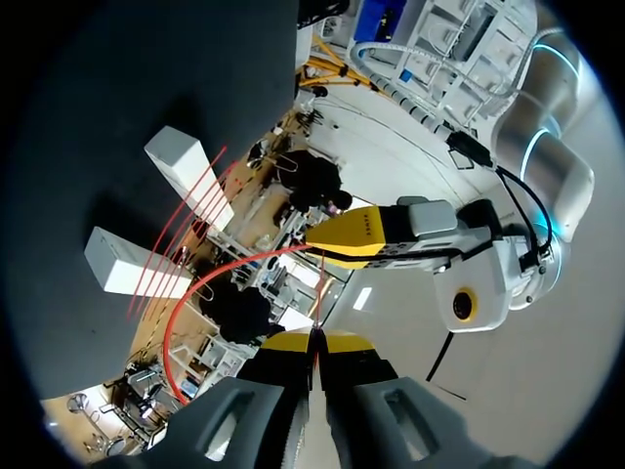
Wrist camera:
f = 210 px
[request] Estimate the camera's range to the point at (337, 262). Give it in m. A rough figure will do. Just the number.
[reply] 0.15
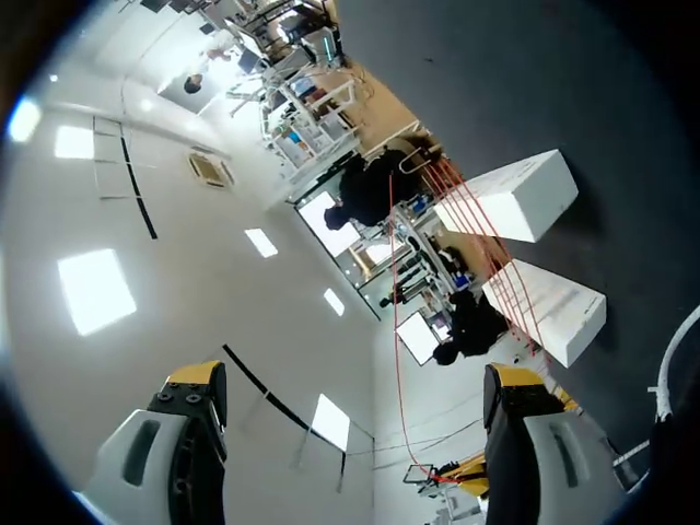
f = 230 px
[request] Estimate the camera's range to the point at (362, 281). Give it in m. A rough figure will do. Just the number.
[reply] 6.47
